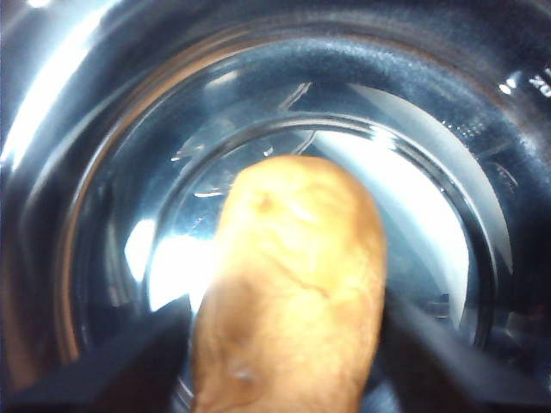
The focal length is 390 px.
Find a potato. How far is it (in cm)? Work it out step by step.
Location: (287, 326)
Edges: (213, 281), (383, 294)
Size in the image = sqrt((383 - 213)^2 + (294 - 281)^2) = 170 px
Actual size: about 4.5 cm
Depth = focal length * actual size / size in the image = 390 * 4.5 / 170 = 10.3 cm
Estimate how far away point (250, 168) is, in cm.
11.3
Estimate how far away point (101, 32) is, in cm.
11.1
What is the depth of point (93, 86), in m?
0.127
